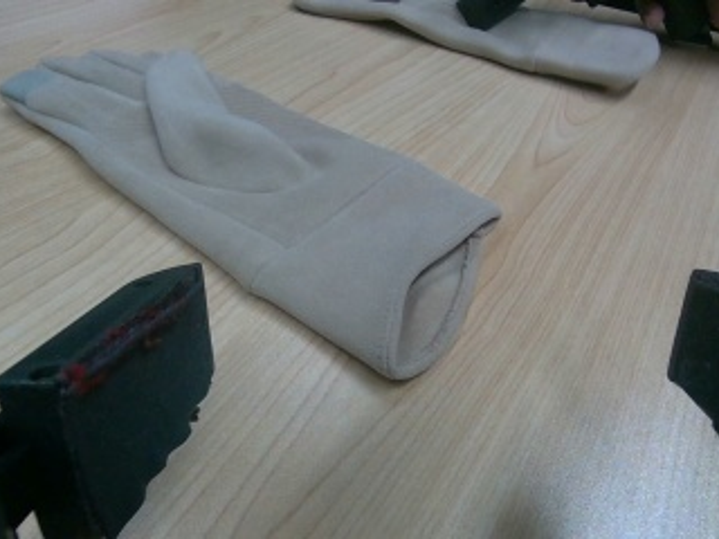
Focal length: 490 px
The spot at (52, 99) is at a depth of twenty-three centimetres.
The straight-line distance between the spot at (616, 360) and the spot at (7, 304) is nineteen centimetres.
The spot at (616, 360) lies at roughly fourteen centimetres from the camera.
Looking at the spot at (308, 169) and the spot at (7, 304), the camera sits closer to the spot at (7, 304).
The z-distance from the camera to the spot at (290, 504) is twelve centimetres.
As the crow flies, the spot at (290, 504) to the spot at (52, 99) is twenty-two centimetres.
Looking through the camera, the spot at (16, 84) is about twenty-four centimetres away.
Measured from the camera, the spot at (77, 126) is twenty-three centimetres away.
